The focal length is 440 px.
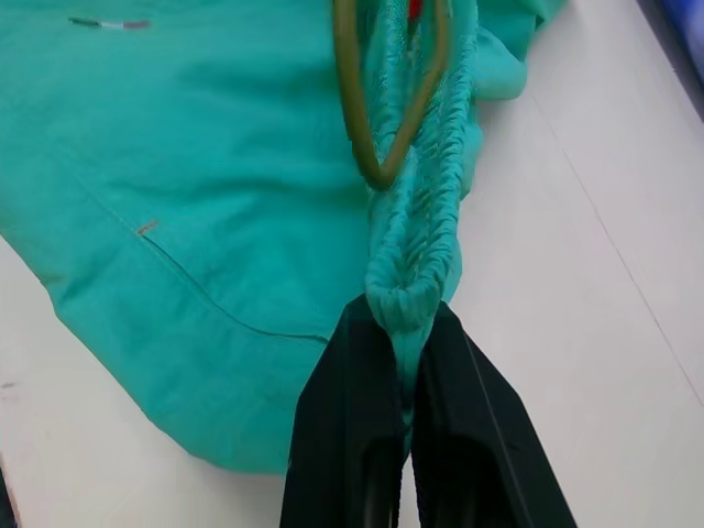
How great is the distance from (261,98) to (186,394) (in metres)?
0.122

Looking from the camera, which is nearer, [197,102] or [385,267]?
[385,267]

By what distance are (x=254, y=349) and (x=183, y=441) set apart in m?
0.039

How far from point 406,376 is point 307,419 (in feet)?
0.056

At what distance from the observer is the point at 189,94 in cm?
17.6

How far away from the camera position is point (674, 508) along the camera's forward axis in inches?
10.09

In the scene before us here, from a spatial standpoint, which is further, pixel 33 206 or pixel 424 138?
pixel 33 206

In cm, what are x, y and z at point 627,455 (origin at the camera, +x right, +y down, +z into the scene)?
(16.3, 11.2, 25.3)

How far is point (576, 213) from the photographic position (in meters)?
0.298

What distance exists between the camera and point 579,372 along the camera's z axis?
257 mm

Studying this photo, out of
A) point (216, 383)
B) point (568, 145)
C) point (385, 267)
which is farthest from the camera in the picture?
point (568, 145)

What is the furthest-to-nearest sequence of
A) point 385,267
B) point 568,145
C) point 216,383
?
1. point 568,145
2. point 216,383
3. point 385,267

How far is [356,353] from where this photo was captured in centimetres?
6.5

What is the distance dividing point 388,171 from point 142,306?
109mm

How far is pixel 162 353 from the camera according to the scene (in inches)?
5.73

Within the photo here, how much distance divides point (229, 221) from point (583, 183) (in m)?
0.261

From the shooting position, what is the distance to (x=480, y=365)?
68 mm

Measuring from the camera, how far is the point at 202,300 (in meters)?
0.153

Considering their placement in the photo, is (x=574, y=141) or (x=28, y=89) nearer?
(x=28, y=89)

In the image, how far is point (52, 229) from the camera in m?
0.151

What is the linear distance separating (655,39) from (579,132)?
0.635 feet

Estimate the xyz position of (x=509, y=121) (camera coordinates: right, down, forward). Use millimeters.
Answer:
(109, -98, 295)

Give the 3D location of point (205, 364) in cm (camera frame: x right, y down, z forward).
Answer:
(-4.8, 3.3, 14.5)
